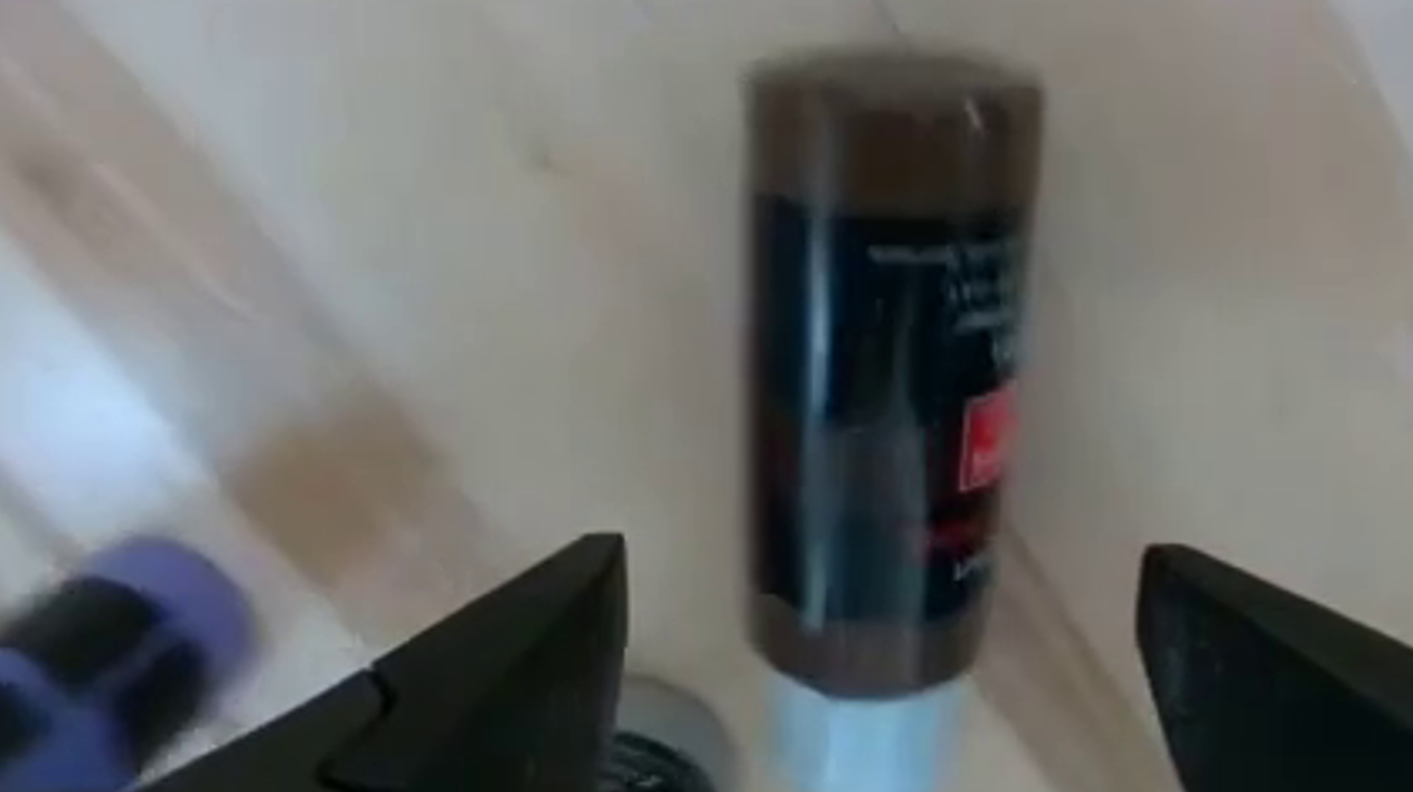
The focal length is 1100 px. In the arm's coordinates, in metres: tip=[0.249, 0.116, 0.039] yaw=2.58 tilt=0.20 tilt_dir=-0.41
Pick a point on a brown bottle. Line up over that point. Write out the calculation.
Brown bottle: at (877, 384)
Where the gripper would land: (914, 512)
Error right in the picture ≈ -0.005 m
Error up in the picture ≈ 0.016 m
Picture right, in the arm's axes = (cos(yaw), sin(yaw)) = (cos(2.58), sin(2.58)) = (-0.846, 0.533)
Picture up, in the arm's axes = (-sin(yaw), cos(yaw)) = (-0.533, -0.846)
Move = error right * picture right + error up * picture up = -0.005 * (-0.846, 0.533) + 0.016 * (-0.533, -0.846) = (-0.004, -0.016) m
Target = tip + move = (0.249, 0.116) + (-0.004, -0.016) = (0.245, 0.100) m
Length of the move = sqrt((-0.004)^2 + (-0.016)^2) = 0.016 m
Already lined up (within 0.02 m)? 0.016 < 0.02, so yes
